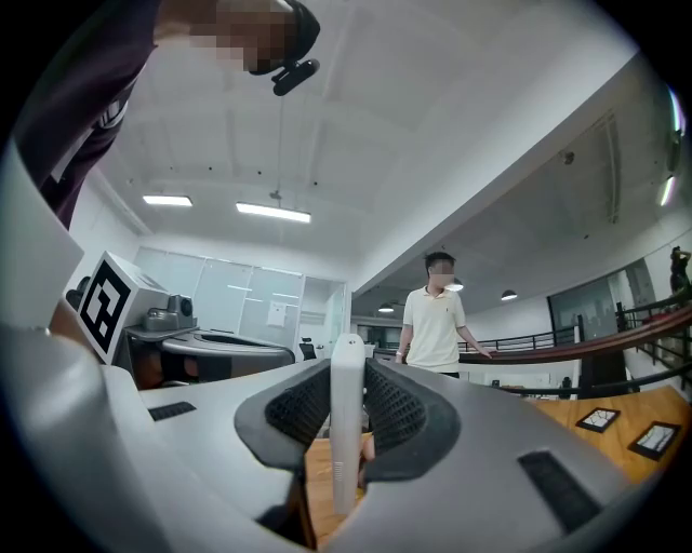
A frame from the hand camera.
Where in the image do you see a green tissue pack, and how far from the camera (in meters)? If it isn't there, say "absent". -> absent
Point to a person, then give the depth in meters. If it isn't there, say "absent". -> (435, 320), 1.07 metres
